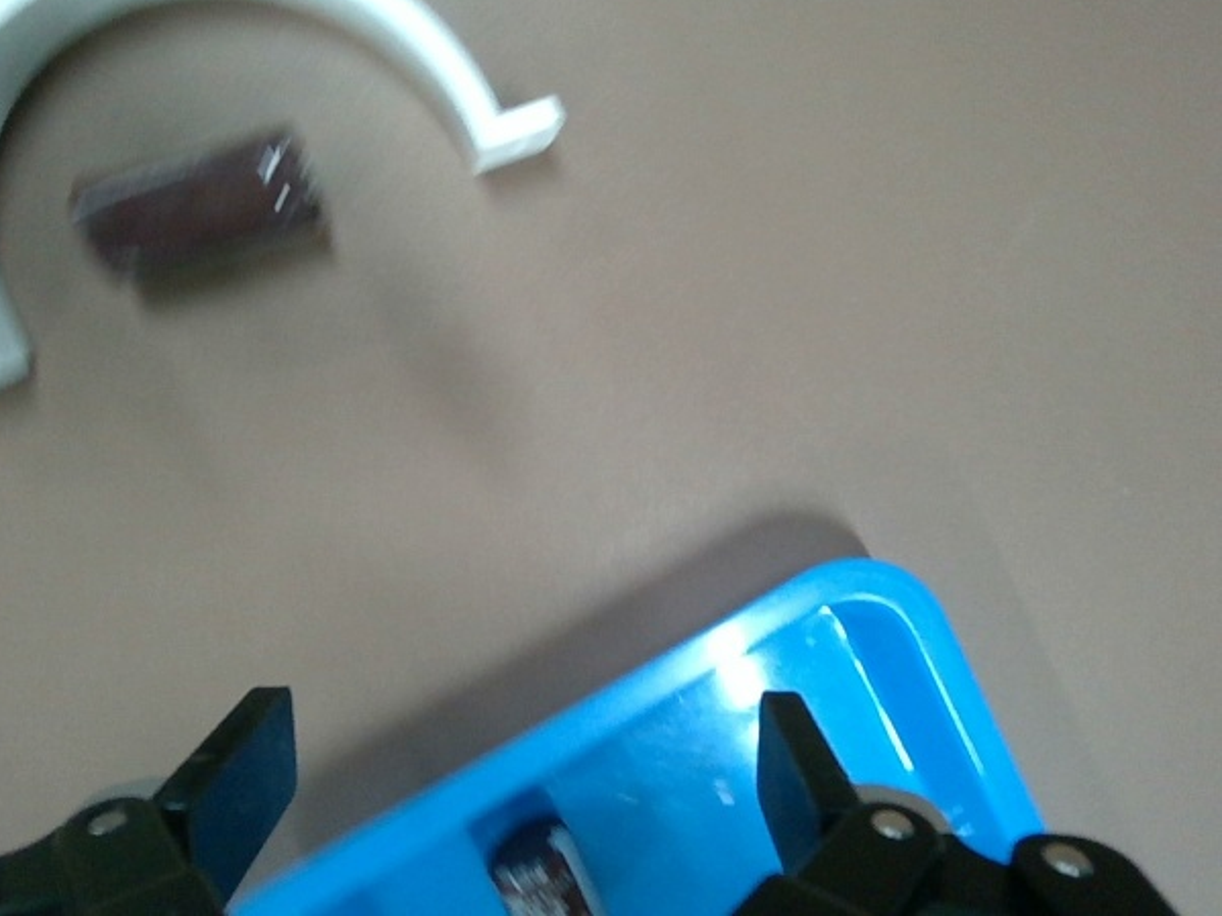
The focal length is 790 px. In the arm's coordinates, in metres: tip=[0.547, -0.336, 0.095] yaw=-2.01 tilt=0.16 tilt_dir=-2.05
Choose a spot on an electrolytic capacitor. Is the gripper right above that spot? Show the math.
Electrolytic capacitor: at (198, 207)
Spot straight below the gripper: (496, 592)
Gap right in the picture: about -0.079 m
Gap up in the picture: about 0.121 m
Picture right, in the arm's axes = (cos(yaw), sin(yaw)) = (cos(-2.01), sin(-2.01)) = (-0.425, -0.905)
Picture up, in the arm's axes = (-sin(yaw), cos(yaw)) = (0.905, -0.425)
Move = gap right * picture right + gap up * picture up = -0.079 * (-0.425, -0.905) + 0.121 * (0.905, -0.425) = (0.143, 0.020) m
New position = tip + move = (0.547, -0.336) + (0.143, 0.020) = (0.690, -0.316) m
Distance to move = sqrt(0.143^2 + 0.020^2) = 0.144 m
Lined up (within 0.02 m)? 0.144 >= 0.02, so no
